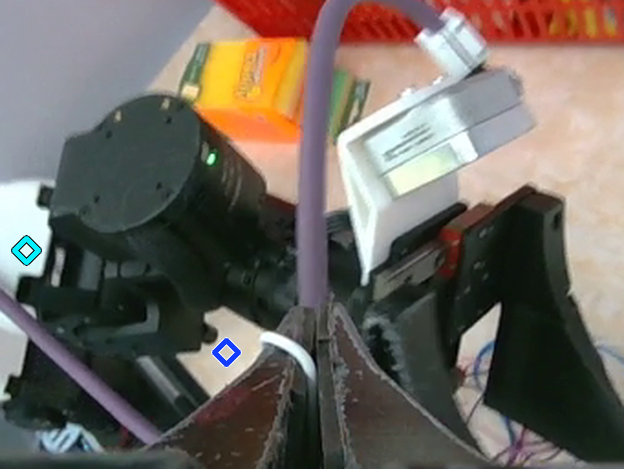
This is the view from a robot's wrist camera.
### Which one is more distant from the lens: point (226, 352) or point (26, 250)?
point (226, 352)

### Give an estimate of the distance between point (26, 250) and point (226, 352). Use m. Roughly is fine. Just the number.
0.31

